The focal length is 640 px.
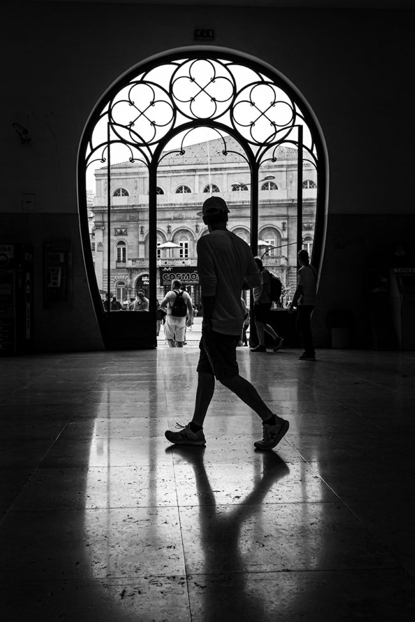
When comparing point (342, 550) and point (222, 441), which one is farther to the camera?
point (222, 441)

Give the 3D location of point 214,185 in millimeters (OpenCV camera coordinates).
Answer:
(125, -2135, 10953)

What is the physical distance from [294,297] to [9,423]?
491 cm

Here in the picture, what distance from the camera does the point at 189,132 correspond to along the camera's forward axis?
10.5m

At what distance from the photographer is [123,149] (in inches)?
407

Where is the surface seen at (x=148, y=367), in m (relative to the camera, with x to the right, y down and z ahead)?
(-0.73, 0.70, 7.89)

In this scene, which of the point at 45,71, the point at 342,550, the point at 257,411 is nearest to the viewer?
the point at 342,550

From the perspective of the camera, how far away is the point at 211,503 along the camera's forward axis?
2762mm

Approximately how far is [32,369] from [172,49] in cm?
569

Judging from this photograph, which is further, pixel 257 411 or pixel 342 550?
pixel 257 411

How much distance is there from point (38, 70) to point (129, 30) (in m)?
1.55

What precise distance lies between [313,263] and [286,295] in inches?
29.2

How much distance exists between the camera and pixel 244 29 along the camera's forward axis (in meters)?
10.3

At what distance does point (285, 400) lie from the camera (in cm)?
532

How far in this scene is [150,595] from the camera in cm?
191

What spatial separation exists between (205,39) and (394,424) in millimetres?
7829

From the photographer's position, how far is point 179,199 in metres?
10.9

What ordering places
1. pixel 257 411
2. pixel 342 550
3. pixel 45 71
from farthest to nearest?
1. pixel 45 71
2. pixel 257 411
3. pixel 342 550

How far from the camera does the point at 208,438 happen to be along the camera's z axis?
157 inches

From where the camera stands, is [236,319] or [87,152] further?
[87,152]

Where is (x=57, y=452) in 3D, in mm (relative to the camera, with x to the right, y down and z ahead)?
(-848, 801, 3624)

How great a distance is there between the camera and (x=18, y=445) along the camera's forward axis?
12.4 feet

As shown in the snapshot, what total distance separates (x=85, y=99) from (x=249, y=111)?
8.65ft
